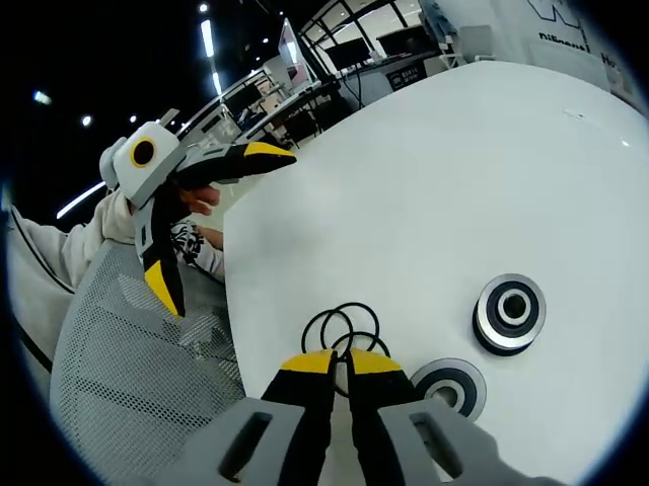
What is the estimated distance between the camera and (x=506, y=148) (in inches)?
6.40

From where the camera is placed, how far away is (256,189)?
43.7 cm

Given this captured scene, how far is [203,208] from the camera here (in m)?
0.222

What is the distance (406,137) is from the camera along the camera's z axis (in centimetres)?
27.0

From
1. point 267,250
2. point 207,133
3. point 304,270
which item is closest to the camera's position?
point 304,270

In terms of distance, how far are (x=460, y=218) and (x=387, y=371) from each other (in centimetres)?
12.9

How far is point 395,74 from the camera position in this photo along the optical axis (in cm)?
136.4

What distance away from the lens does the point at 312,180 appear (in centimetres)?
31.6

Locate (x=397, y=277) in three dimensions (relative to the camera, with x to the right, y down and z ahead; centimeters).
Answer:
(4.5, 2.0, 14.8)

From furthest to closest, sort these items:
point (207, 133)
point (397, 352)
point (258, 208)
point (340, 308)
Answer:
point (207, 133) > point (258, 208) > point (340, 308) > point (397, 352)

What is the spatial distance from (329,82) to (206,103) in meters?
5.079

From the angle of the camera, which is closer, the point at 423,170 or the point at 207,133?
the point at 423,170

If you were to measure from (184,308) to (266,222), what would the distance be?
20.3 cm

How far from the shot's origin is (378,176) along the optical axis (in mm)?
237

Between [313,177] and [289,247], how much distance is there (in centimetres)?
13.9

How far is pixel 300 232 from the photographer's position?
242 millimetres

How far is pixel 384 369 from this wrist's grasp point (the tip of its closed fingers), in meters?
0.046

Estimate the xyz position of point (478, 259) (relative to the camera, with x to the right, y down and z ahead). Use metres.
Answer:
(0.097, 0.007, 0.122)

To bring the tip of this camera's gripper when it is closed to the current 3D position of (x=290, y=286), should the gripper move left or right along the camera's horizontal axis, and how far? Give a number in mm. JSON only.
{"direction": "left", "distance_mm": 45}

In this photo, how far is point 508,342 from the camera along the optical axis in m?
0.072

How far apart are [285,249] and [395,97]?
478 millimetres

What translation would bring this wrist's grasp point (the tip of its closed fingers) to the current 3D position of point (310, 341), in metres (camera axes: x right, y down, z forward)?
(-0.021, 0.007, 0.024)

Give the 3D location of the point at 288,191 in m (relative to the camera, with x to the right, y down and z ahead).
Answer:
(-0.074, -0.093, 0.334)

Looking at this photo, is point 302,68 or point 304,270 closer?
point 304,270

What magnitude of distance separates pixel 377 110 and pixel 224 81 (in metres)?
5.019

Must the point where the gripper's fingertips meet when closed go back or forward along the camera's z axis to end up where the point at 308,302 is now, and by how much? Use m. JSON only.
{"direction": "forward", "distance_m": 0.049}

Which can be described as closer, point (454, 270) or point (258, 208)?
point (454, 270)
